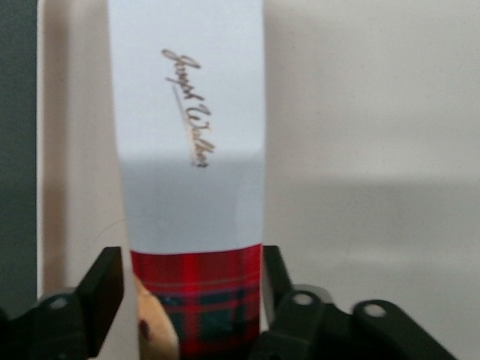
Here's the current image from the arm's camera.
The gap from the gripper tips to the tray at pixel (400, 48) is around 135 mm.
